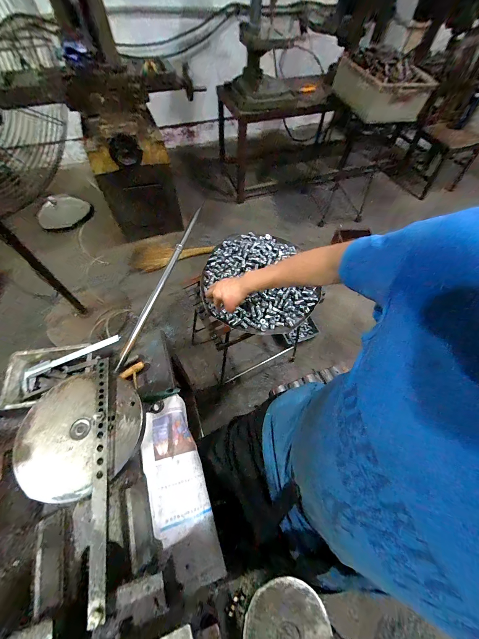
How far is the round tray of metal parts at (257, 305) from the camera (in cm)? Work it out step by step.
Opposite edges: (199, 289), (321, 289)
Actual size ≈ 38.0 cm
Size in pixels = 321 - 199 = 122 px
Focal length ≈ 240 px
Distance from the camera = focal length · actual size / size in pixels = 240 · 38.0 / 122 = 74.8 cm
